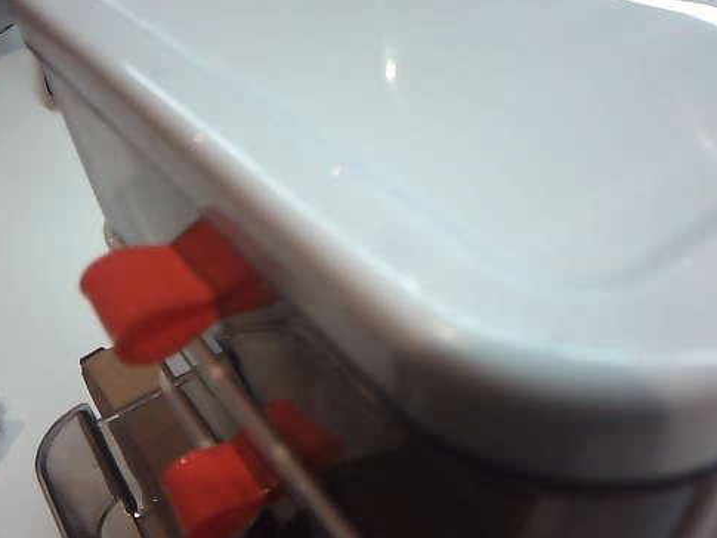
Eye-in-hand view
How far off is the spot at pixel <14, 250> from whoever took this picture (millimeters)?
around 473 millimeters
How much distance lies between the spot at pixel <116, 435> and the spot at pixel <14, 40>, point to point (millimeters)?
around 719 millimeters
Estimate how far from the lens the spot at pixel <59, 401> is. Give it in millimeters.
around 365 millimeters
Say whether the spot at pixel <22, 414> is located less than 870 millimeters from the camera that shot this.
yes
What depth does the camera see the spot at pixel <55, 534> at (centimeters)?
around 30.4 centimeters
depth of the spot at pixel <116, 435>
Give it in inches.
around 9.2 inches
